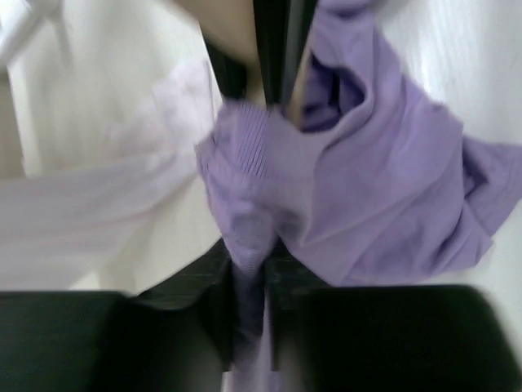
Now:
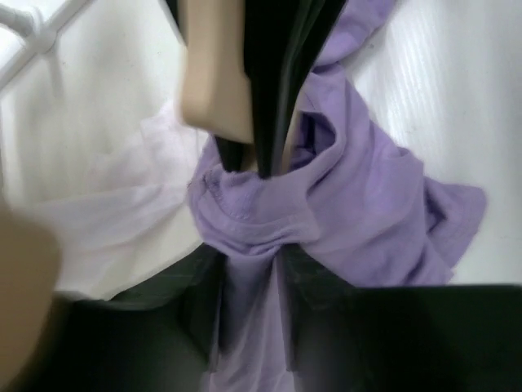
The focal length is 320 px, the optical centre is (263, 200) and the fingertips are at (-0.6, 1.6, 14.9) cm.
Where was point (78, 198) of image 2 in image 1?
[91, 166]
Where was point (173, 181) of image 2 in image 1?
[187, 147]
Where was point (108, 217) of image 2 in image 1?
[122, 186]
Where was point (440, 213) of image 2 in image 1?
[480, 176]
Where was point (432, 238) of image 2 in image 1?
[470, 203]
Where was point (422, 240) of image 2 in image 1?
[458, 206]
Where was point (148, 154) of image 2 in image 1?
[161, 120]
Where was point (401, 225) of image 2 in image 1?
[434, 190]
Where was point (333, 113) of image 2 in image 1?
[359, 66]
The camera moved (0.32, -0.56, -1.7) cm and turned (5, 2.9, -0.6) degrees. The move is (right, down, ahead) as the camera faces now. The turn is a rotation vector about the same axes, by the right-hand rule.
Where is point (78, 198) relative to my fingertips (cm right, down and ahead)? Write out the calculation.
In image 1: (91, 166)
Lens distortion: small
Corrected for the turn = (91, 166) rotated by (-5, -2.9, 0.6) degrees = (71, 192)
Disparity in x = 71 − 78 = -7 px, too small to triangulate
Depth ≈ 28.2 cm
Right of the camera = (x − centre x) × depth ÷ focal length = (78 − 263) × 28.2 ÷ 320 = -16.3 cm
Down from the camera = (y − centre y) × depth ÷ focal length = (198 − 200) × 28.2 ÷ 320 = -0.2 cm
Offset = (right, down, depth) − fingertips = (-16.3, -0.2, 28.2) − (-0.6, 1.6, 14.9) = (-15.7, -1.8, 13.3) cm
Between the fingers? no
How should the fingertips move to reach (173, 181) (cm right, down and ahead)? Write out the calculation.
In image 1: (187, 147)
Lens distortion: small
Corrected for the turn = (187, 147) rotated by (-5, -2.9, 0.6) degrees = (171, 174)
Disparity in y = 174 − 181 = -7 px, too small to triangulate
Depth ≈ 36.2 cm
Right of the camera = (x − centre x) × depth ÷ focal length = (173 − 263) × 36.2 ÷ 320 = -10.2 cm
Down from the camera = (y − centre y) × depth ÷ focal length = (181 − 200) × 36.2 ÷ 320 = -2.1 cm
Offset = (right, down, depth) − fingertips = (-10.2, -2.1, 36.2) − (-0.6, 1.6, 14.9) = (-9.6, -3.7, 21.3) cm
Between the fingers? no
